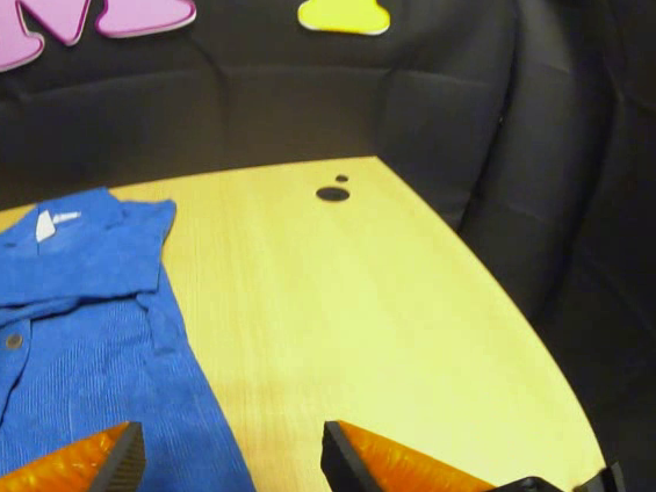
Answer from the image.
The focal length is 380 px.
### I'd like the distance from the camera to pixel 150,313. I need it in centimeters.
33.5

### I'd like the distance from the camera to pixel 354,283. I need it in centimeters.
40.9

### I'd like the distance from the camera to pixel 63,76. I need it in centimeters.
40.7

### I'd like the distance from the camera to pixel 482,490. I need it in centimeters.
8.1

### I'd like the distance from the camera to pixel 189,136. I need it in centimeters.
57.3

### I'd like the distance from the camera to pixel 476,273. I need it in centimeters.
43.3

